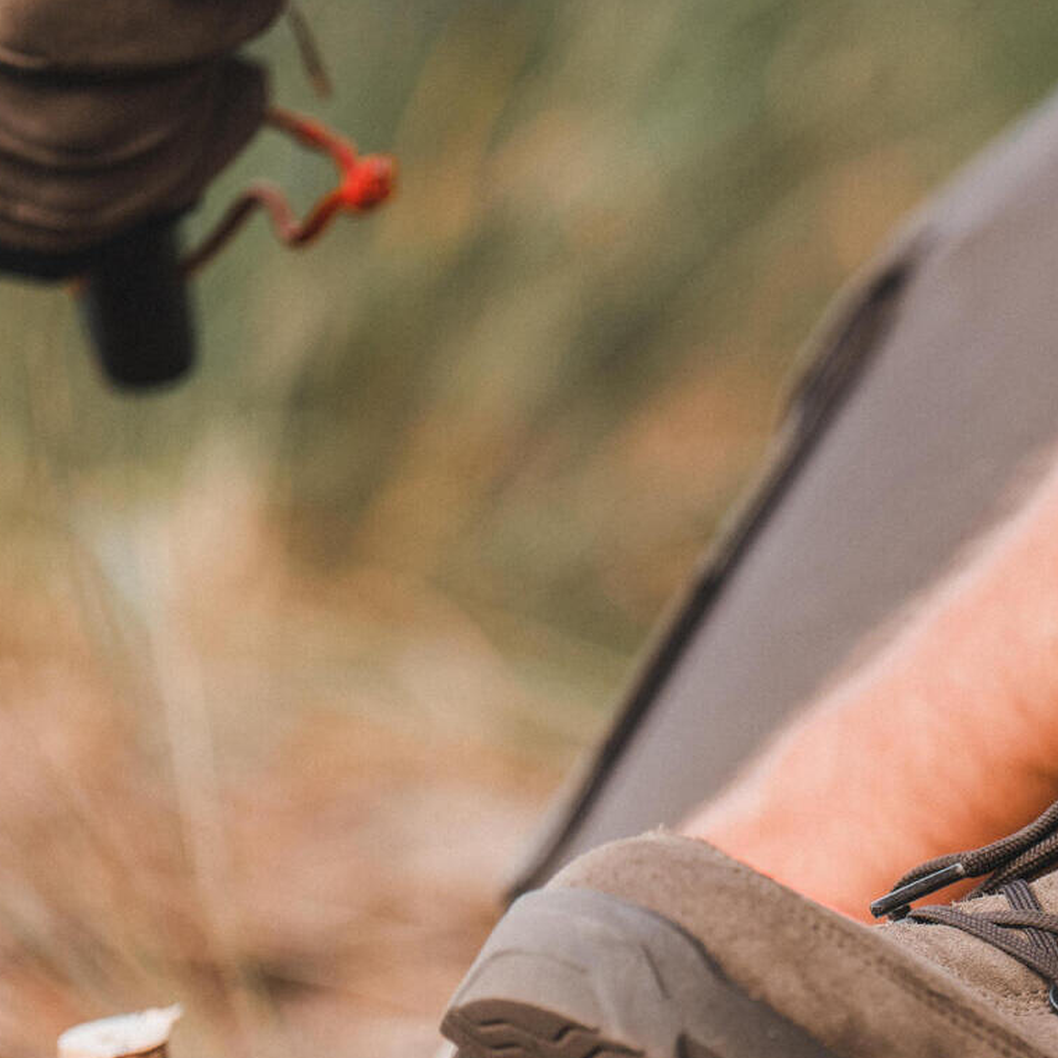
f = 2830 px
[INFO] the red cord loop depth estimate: 0.82 metres
